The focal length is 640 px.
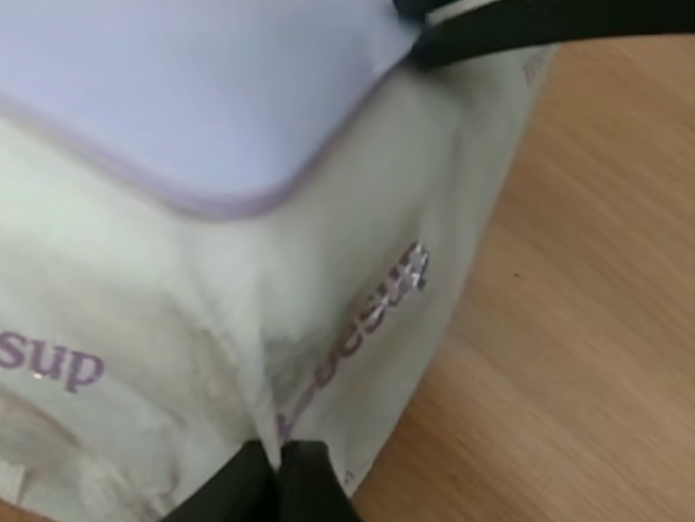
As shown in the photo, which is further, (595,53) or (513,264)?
(595,53)

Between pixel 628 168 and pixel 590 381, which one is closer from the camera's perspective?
pixel 590 381

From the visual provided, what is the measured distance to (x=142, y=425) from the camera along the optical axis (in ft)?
0.427

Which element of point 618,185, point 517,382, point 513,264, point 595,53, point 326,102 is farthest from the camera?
point 595,53

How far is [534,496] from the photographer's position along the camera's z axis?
0.559ft

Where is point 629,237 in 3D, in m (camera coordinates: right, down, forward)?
(0.099, -0.008, 0.223)

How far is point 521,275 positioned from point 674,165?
9.3cm

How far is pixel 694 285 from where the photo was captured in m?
0.220

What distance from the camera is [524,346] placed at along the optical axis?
0.192 meters

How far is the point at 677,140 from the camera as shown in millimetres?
256

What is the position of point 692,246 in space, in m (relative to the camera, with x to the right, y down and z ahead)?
(0.124, -0.005, 0.229)

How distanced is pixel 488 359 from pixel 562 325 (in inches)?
1.17

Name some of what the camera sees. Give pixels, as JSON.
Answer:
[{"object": "lid", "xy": [150, 41]}]

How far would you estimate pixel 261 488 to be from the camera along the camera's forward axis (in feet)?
0.327

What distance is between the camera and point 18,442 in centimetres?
13.5

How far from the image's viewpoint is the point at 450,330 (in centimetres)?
18.9

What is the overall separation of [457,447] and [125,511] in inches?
3.41

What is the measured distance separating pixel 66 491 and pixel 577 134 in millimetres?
207
